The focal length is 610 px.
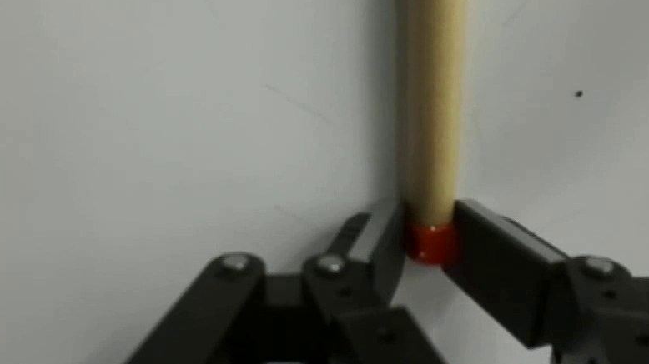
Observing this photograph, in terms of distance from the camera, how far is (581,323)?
0.349 feet

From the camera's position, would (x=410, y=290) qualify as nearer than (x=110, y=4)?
Yes

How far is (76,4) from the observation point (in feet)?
0.48

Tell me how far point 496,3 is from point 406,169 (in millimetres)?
46

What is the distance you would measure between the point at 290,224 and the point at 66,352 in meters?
0.08

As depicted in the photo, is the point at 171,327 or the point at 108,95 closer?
the point at 171,327

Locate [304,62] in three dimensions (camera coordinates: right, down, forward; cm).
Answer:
(-0.5, -3.0, 15.3)

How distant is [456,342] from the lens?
0.10 m

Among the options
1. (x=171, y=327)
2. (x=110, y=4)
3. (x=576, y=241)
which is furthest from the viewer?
(x=576, y=241)

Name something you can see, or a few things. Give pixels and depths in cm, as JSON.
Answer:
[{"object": "pen", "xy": [435, 72], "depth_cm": 14.5}]

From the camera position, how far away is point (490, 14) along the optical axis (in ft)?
0.49

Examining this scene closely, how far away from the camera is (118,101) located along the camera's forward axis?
0.15 meters

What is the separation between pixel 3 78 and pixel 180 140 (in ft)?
0.15

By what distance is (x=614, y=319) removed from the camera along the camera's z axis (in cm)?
10.2

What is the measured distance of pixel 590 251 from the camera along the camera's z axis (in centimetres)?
16.9

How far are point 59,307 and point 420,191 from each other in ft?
0.35

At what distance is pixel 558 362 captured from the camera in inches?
3.94

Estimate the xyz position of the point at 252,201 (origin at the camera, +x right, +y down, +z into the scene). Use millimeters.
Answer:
(-19, 5, 164)
